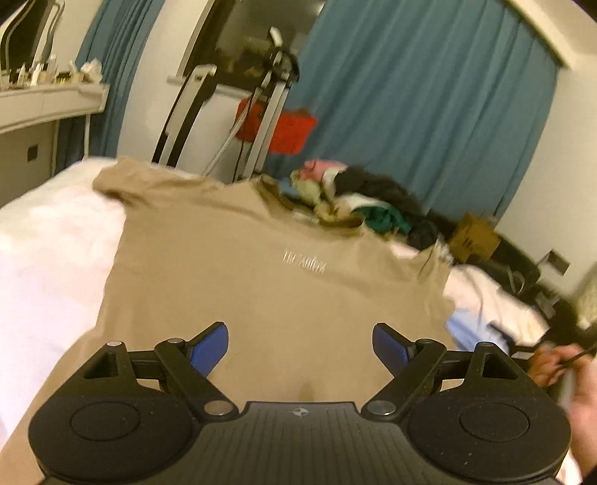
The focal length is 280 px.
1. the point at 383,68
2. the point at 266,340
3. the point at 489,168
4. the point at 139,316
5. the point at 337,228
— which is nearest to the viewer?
the point at 139,316

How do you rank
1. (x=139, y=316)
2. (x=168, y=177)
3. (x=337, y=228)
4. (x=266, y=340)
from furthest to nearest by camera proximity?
(x=337, y=228) → (x=168, y=177) → (x=266, y=340) → (x=139, y=316)

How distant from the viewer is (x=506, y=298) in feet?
2.075

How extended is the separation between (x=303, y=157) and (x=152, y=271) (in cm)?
131.9

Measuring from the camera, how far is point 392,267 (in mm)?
471

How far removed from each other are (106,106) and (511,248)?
2565mm

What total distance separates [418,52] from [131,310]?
1761mm

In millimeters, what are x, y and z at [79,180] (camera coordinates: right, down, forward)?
(-378, -137, 342)

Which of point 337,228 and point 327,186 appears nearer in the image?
point 337,228

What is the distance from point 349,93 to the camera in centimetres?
128.4

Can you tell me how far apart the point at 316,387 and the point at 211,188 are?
0.371m

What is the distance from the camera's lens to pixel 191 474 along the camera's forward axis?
0.039m

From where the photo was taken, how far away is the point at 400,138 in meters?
1.421

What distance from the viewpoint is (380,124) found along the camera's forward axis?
1388 millimetres

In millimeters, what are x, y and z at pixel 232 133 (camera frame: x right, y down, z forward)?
(-278, -497, 984)

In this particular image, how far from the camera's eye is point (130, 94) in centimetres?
121.0

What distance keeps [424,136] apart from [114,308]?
66.26 inches

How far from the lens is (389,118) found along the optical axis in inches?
54.10

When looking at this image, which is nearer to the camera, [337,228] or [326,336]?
[326,336]

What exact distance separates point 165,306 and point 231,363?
86 mm

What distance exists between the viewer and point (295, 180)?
4.392 feet

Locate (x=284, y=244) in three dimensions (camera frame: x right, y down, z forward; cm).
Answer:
(-2.8, -2.4, 41.2)

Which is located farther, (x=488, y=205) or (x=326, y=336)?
(x=488, y=205)
